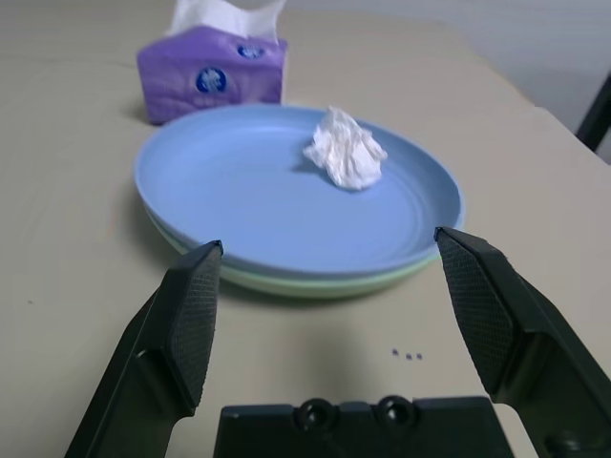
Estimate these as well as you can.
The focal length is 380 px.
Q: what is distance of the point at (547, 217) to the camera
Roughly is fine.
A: 27 cm.
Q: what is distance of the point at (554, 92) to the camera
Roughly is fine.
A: 89 cm.
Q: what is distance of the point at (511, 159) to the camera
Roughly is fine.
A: 34 cm.
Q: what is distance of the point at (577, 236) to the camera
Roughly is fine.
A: 26 cm.
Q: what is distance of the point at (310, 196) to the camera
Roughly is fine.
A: 25 cm.
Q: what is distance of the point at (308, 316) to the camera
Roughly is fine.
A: 19 cm.
